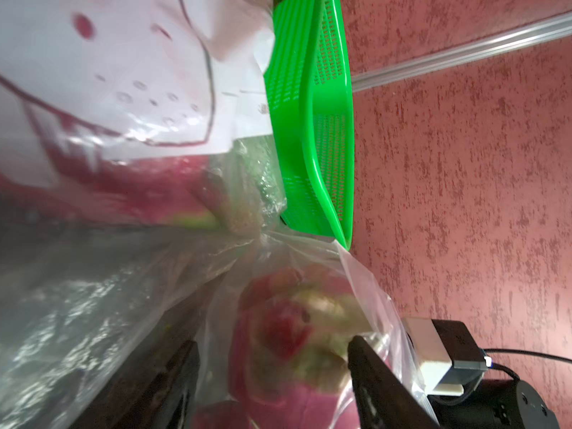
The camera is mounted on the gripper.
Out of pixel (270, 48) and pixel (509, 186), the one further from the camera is pixel (509, 186).
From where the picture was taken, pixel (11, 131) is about 5cm away.
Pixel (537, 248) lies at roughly 64cm from the camera.
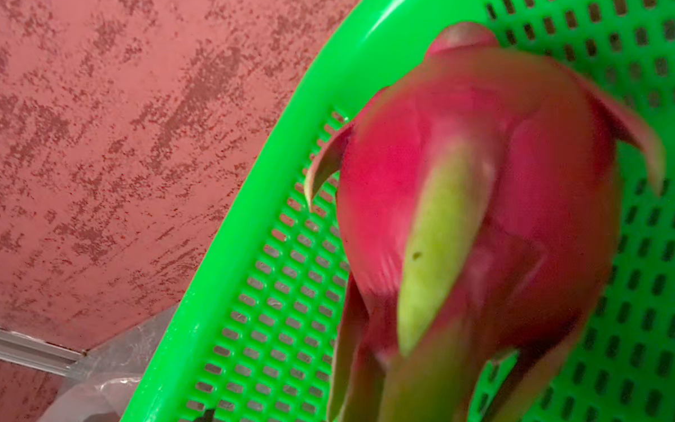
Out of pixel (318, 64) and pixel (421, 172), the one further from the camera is pixel (318, 64).
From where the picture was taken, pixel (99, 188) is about 30cm away.
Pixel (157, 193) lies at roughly 30cm from the camera.
